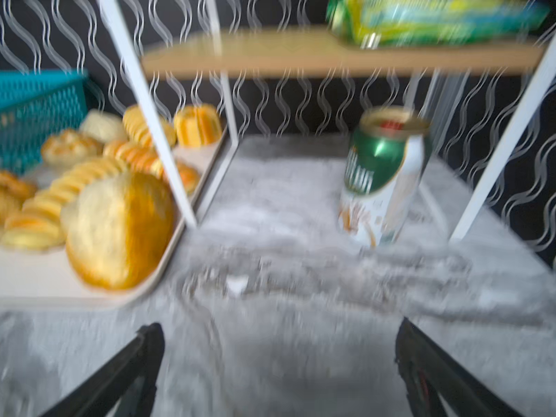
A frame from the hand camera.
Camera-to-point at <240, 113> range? Approx. 470 mm
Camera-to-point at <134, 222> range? Approx. 210 mm
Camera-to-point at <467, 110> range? Approx. 388 mm
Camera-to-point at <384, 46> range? Approx. 160 mm
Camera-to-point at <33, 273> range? Approx. 229 mm
